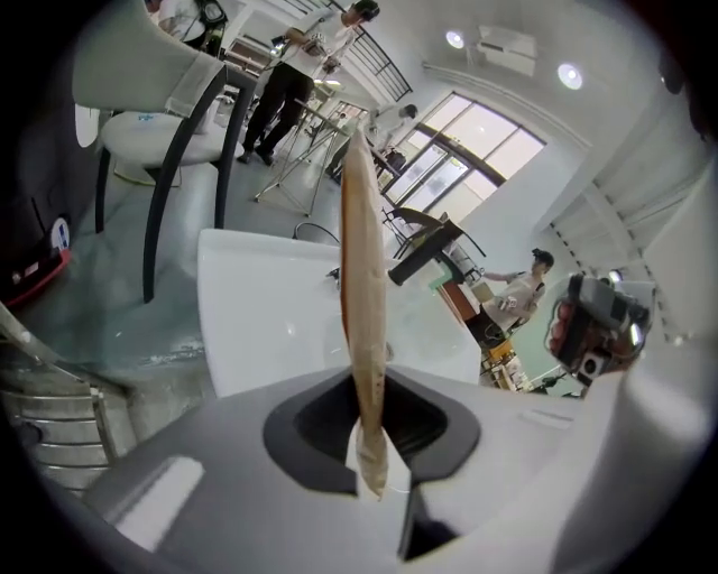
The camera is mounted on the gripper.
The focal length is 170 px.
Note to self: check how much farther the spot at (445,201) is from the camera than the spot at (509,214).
1.12 m
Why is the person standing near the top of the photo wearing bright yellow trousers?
The trousers are black, not yellow.
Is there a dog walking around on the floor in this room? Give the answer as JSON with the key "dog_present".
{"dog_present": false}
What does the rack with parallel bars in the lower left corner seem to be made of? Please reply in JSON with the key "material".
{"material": "metal"}
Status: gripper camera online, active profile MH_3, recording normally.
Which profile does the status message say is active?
The active profile is MH_3.
